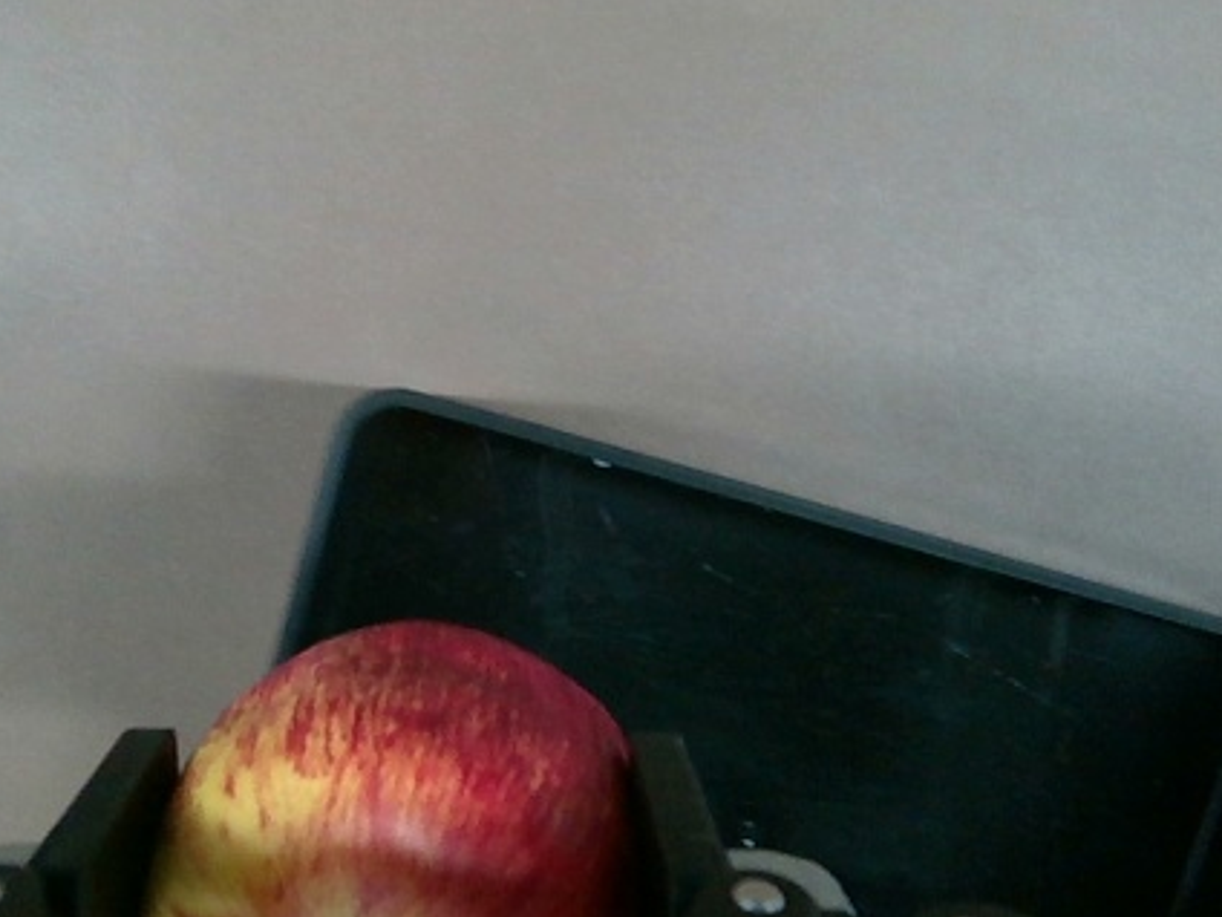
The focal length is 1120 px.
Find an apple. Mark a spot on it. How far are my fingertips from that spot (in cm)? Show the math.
Where the fingertips would meet: at (400, 821), depth ≈ 16.4 cm
Apple: at (393, 852), depth ≈ 12.9 cm
Ahead = object depth - fingertip depth = 12.9 - 16.4 = -3.5 cm
Right of the fingertips ≈ 0.1 cm
Down from the fingertips ≈ -1.0 cm
Total distance = √(ahead² + right² + down²) = √((-3.5)² + 0.1² + (-1.0)²) = 3.6 cm
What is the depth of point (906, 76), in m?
0.345
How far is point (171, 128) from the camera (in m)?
0.342
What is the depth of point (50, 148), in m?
0.342
